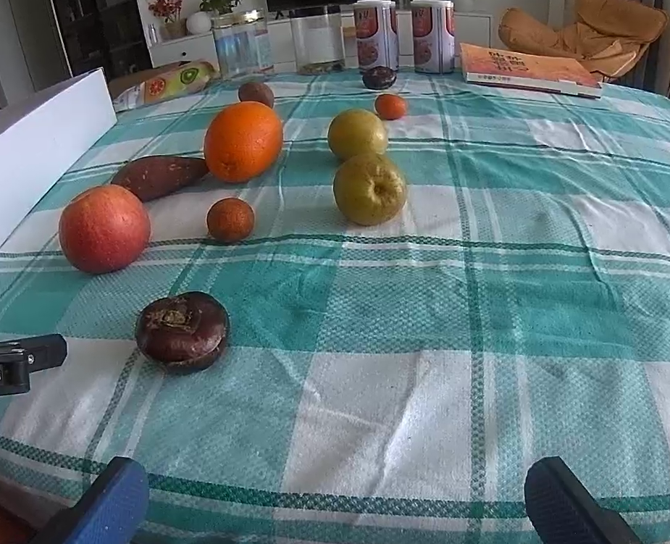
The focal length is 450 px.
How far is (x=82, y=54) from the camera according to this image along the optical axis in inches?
114.98

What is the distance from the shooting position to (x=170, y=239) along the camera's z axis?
1.032ft

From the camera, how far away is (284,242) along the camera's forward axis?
0.955 feet

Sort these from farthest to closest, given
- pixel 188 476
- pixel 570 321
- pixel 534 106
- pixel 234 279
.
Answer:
1. pixel 534 106
2. pixel 234 279
3. pixel 570 321
4. pixel 188 476

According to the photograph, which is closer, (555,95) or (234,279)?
(234,279)

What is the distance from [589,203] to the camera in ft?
1.01

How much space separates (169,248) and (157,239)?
2.2cm

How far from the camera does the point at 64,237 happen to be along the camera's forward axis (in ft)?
0.90

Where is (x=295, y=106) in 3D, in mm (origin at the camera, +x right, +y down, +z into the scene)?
(-49, -211, 540)

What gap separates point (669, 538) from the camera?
122 millimetres

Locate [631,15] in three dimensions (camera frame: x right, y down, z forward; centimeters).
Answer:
(148.6, -138.1, 163.3)

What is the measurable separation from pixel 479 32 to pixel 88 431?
3023 millimetres

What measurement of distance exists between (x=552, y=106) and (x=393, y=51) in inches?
10.22

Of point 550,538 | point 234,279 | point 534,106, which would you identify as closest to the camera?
point 550,538

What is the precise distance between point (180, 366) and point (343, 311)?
90 mm

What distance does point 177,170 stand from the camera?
36.9 cm

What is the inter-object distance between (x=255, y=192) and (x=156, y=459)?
235 millimetres

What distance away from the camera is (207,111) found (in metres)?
0.59

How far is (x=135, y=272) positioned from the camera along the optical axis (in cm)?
28.6

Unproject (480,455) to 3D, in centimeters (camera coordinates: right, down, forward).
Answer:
(5.9, 7.3, 16.2)

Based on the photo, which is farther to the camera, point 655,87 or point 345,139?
point 655,87

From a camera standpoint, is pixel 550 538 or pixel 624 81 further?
pixel 624 81

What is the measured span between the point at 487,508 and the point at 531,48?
2.10 metres
